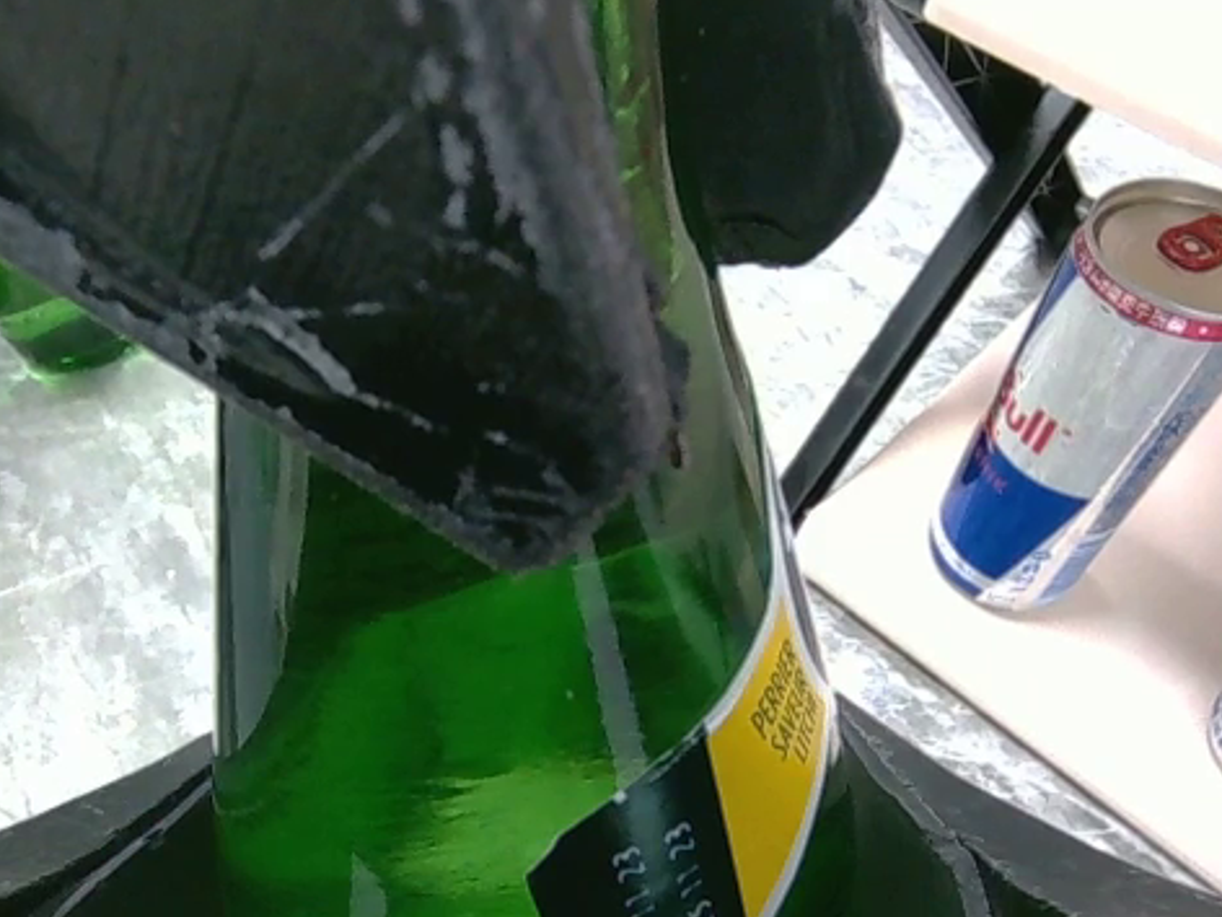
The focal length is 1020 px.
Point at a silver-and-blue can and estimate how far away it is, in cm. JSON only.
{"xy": [1174, 281], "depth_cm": 24.4}
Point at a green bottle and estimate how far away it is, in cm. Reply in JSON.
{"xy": [45, 325], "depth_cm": 41.4}
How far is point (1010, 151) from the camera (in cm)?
31.8
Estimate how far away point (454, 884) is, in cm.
7.7
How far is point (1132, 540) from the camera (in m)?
0.364
